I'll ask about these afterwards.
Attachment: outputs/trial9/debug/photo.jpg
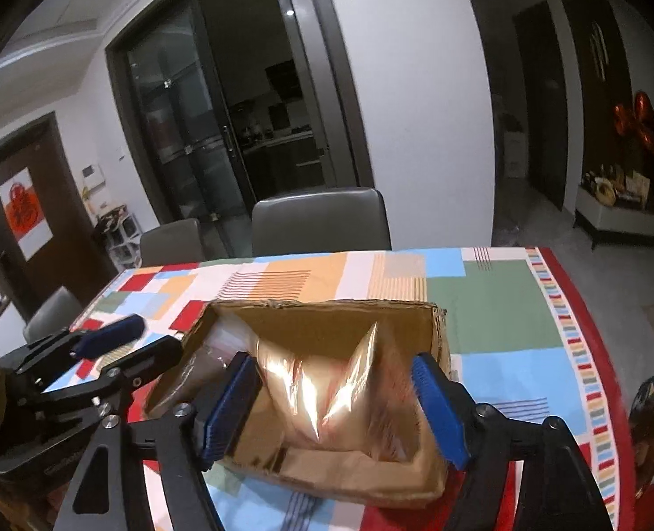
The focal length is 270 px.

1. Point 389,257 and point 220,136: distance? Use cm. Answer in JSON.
{"result_cm": 138}
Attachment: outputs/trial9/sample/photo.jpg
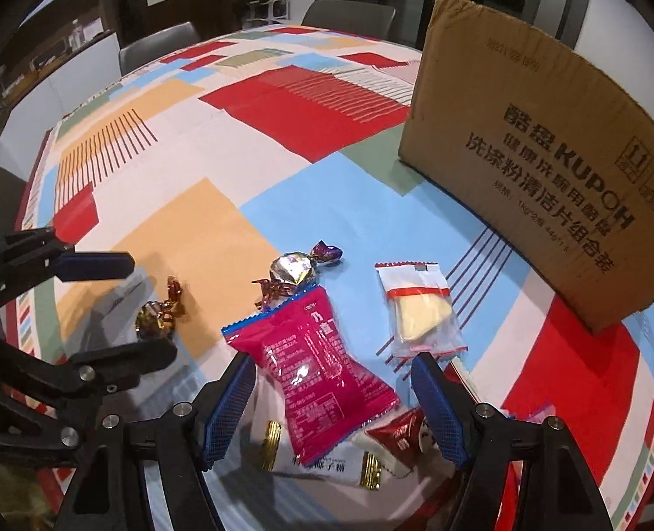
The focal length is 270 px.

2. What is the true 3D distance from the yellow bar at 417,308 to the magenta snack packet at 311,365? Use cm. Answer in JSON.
{"result_cm": 7}
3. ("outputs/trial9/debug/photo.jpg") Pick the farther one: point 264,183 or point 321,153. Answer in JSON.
{"result": "point 264,183"}
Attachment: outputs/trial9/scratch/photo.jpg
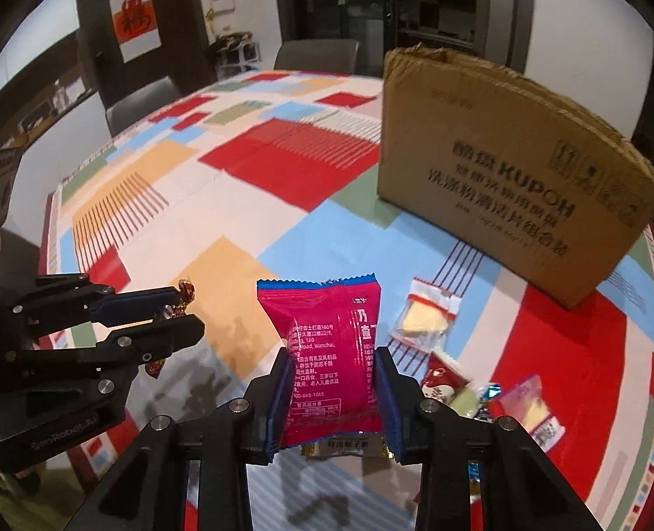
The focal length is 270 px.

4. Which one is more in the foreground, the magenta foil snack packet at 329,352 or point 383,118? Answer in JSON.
{"result": "magenta foil snack packet at 329,352"}
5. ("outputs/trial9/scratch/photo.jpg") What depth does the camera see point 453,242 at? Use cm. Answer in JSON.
{"result_cm": 23}
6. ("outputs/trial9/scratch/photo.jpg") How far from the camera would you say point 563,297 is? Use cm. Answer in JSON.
{"result_cm": 17}
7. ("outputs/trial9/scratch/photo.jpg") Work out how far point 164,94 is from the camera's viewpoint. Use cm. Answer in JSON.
{"result_cm": 90}
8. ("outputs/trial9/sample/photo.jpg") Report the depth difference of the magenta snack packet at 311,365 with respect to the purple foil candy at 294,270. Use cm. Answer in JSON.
{"result_cm": -3}
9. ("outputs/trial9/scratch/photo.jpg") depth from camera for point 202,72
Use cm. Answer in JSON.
{"result_cm": 164}
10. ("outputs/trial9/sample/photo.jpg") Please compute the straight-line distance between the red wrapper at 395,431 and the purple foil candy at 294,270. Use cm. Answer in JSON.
{"result_cm": 9}
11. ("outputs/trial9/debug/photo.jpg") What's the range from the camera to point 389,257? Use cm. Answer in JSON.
{"result_cm": 54}
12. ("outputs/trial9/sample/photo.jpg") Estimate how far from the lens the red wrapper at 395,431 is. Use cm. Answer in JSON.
{"result_cm": 10}
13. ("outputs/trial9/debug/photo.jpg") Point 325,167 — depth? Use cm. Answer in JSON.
{"result_cm": 153}
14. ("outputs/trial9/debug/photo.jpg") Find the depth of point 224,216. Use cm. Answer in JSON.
{"result_cm": 175}
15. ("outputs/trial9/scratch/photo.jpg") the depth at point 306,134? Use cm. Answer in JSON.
{"result_cm": 39}
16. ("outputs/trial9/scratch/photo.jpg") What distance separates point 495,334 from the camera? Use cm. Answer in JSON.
{"result_cm": 18}
